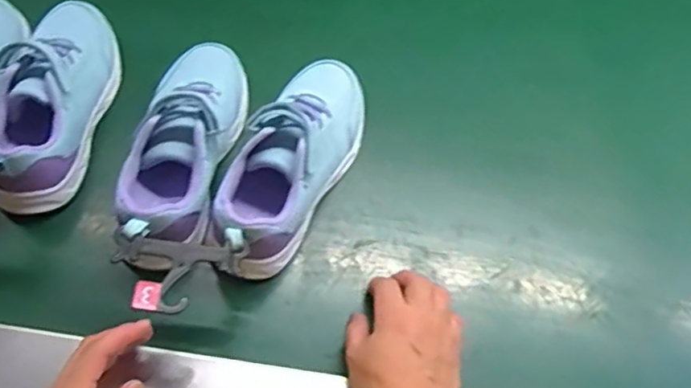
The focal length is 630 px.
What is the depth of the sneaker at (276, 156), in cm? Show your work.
Edge pixels: (348, 66), (220, 269)
Actual size across the view ≈ 22.0 cm
Size in the image = sqrt((348 - 220)^2 + (269 - 66)^2) = 240 px
Distance = focal length * actual size / size in the image = 630 * 22.0 / 240 = 57.8 cm
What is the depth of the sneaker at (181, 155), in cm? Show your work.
Edge pixels: (217, 42), (149, 237)
Actual size across the view ≈ 19.2 cm
Size in the image = sqrt((217 - 149)^2 + (237 - 42)^2) = 207 px
Distance = focal length * actual size / size in the image = 630 * 19.2 / 207 = 58.4 cm
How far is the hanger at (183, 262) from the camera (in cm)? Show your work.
Edge pixels: (116, 251), (250, 251)
Actual size across the view ≈ 10.0 cm
Size in the image = 250 - 116 = 134 px
Distance = focal length * actual size / size in the image = 630 * 10.0 / 134 = 47.0 cm
